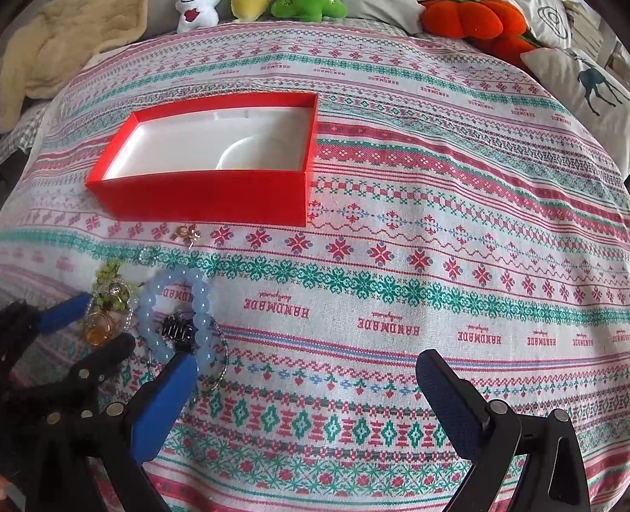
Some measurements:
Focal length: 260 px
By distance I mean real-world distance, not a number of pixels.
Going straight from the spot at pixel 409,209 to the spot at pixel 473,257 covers 6.4 cm.
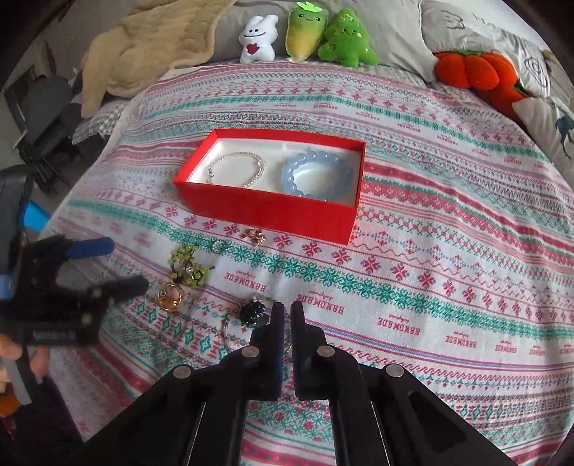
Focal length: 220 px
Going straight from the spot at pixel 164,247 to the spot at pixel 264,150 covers 15.4 cm.
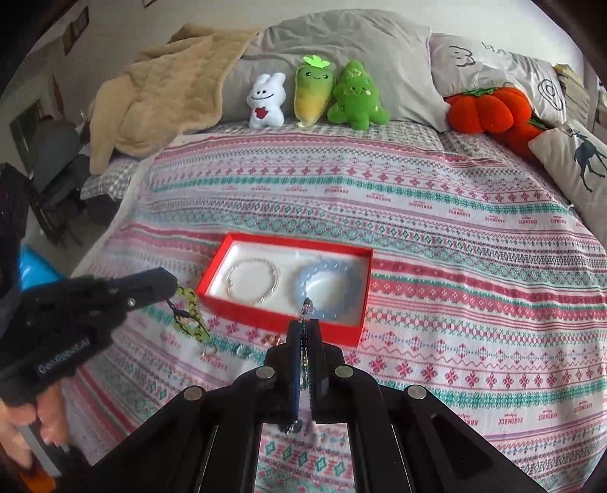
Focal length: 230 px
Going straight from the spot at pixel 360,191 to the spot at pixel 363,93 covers 33.6 cm.
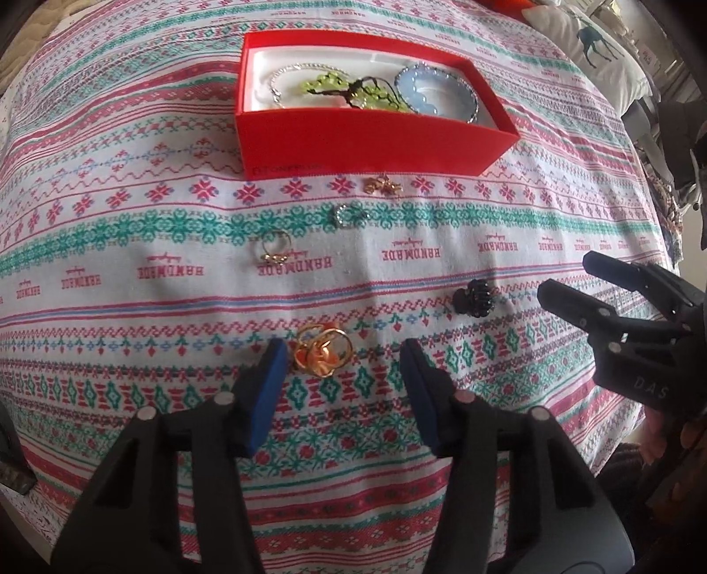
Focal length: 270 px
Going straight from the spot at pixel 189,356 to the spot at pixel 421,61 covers 25.3 cm.
